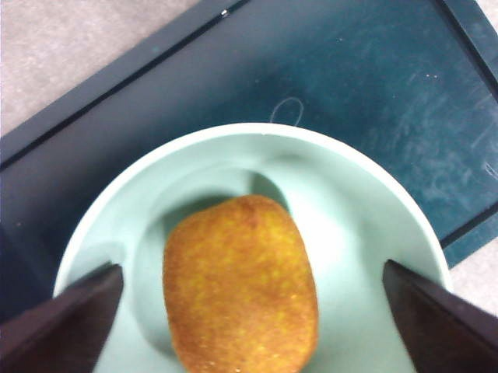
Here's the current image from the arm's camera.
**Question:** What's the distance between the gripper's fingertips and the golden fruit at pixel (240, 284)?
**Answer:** 0.8 cm.

